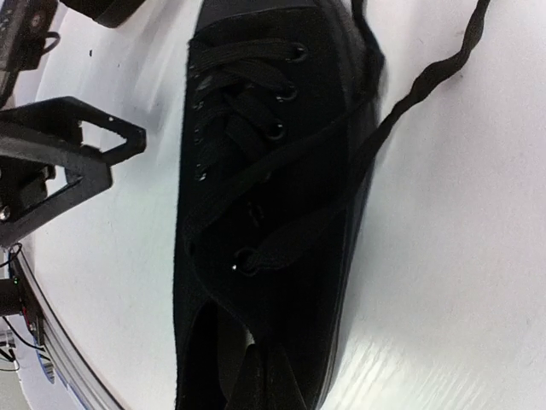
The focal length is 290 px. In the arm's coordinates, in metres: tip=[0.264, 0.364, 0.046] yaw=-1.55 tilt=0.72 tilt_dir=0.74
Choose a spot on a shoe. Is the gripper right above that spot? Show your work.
Shoe: at (283, 138)
Going straight down, the gripper lands at: (299, 332)
Offset right in the image ≈ -0.008 m
Offset up in the image ≈ 0.081 m
Image right, in the arm's axes = (cos(yaw), sin(yaw)) = (cos(-1.55), sin(-1.55)) = (0.021, -1.000)
Image up, in the arm's axes = (-sin(yaw), cos(yaw)) = (1.000, 0.021)
Move = offset right × image right + offset up × image up = -0.008 × (0.021, -1.000) + 0.081 × (1.000, 0.021) = (0.081, 0.010) m
Target = tip + move = (0.264, 0.364) + (0.081, 0.010) = (0.345, 0.374) m
Distance to move = √(0.081² + 0.010²) = 0.082 m
Lined up (within 0.02 m)? 0.082 ≥ 0.02, so no
